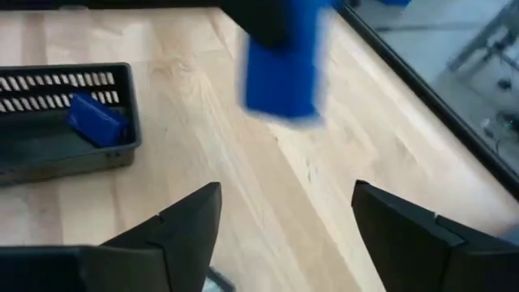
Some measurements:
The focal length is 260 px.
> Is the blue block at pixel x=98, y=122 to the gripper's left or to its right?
left
